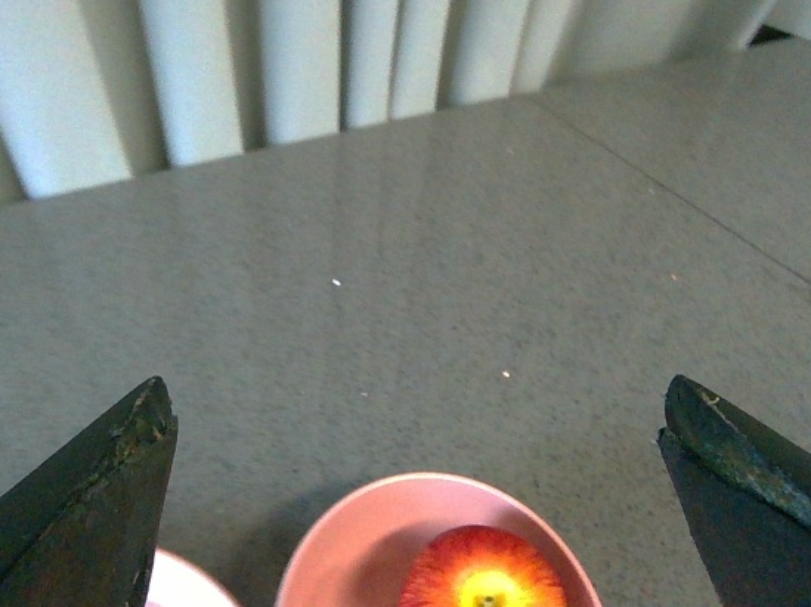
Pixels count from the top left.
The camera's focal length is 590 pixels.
**Is the direct distance between the apple and the gripper's fingertips over 24 centimetres? Answer yes or no.**
no

**To place the bowl at (355, 550) at the apple, which direction across the image would it travel, left or right?**
right

**The gripper should steer clear of the bowl at (355, 550). Does that mean moving down or up in the image?**
up

